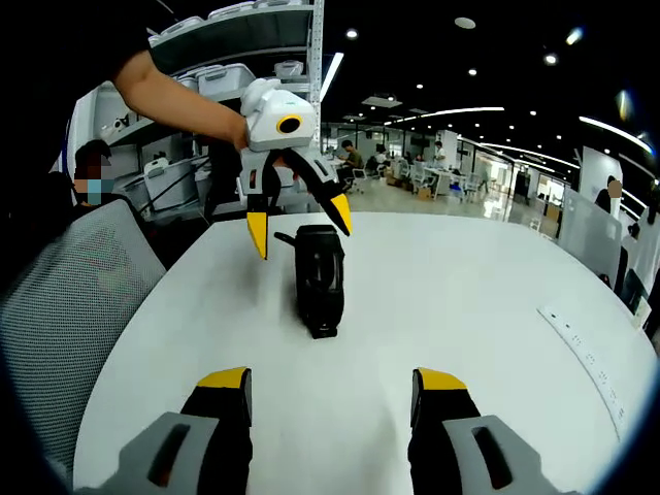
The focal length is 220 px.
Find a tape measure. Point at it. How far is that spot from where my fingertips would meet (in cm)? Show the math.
Where the fingertips would meet: at (339, 362), depth ≈ 12.5 cm
Tape measure: at (321, 268), depth ≈ 19.1 cm
Forward = object depth - fingertip depth = 19.1 - 12.5 = 6.6 cm
Right of the fingertips ≈ -1.4 cm
Down from the fingertips ≈ -5.7 cm
Distance = √(forward² + right² + down²) = √(6.6² + (-1.4)² + (-5.7)²) = 8.8 cm
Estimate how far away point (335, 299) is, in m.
0.196
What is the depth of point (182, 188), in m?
1.050
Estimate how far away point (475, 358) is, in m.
0.165
